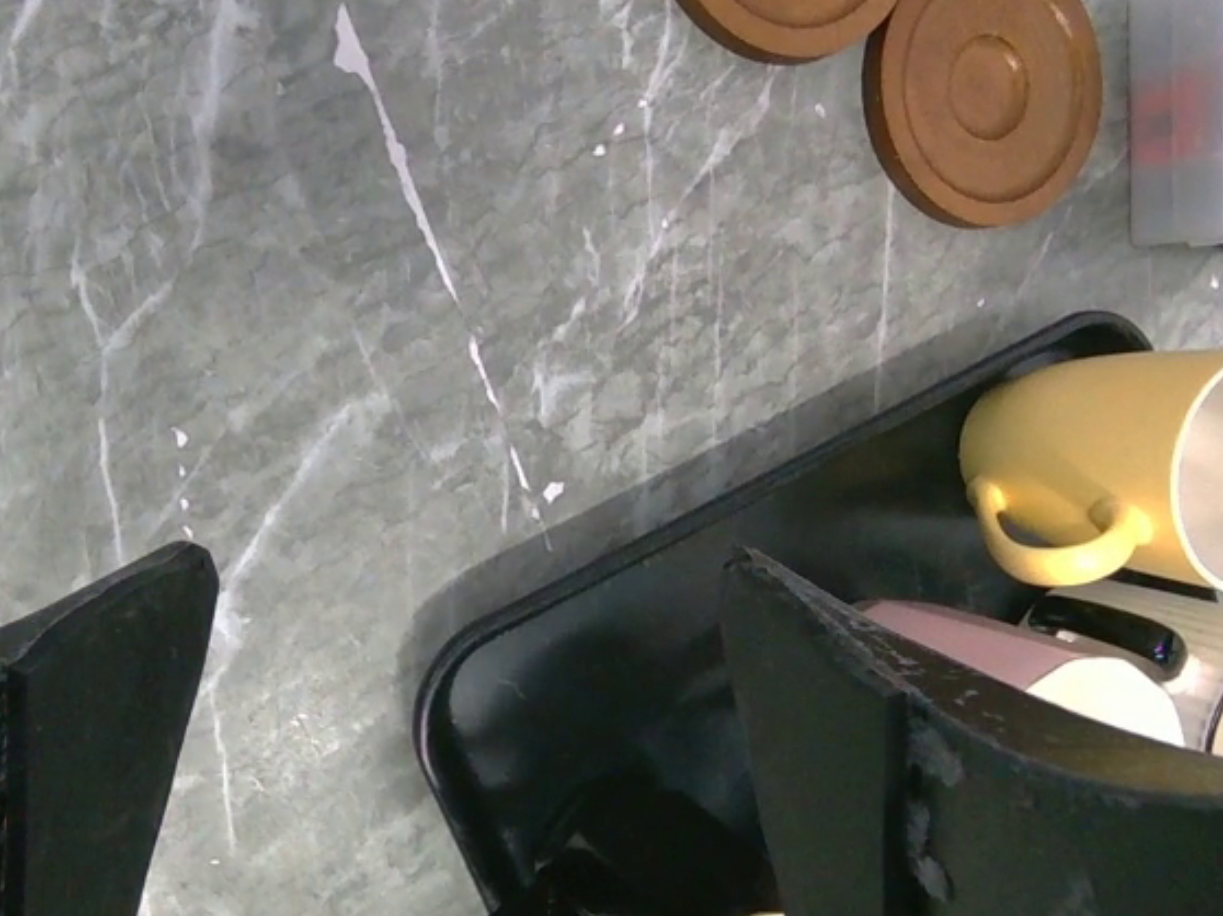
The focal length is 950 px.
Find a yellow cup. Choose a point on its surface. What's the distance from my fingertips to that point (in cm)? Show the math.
Where the fingertips would meet: pixel (460, 562), depth ≈ 14.9 cm
Yellow cup: pixel (1156, 456), depth ≈ 29.9 cm
Forward = object depth - fingertip depth = 29.9 - 14.9 = 15.0 cm
Right of the fingertips ≈ 21.5 cm
Down from the fingertips ≈ -1.5 cm
Distance = √(forward² + right² + down²) = √(15.0² + 21.5² + (-1.5)²) = 26.3 cm
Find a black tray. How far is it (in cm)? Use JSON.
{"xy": [575, 695], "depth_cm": 35.1}
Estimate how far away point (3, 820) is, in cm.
8.5
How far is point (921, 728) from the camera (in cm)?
8.1
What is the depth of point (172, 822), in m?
0.313
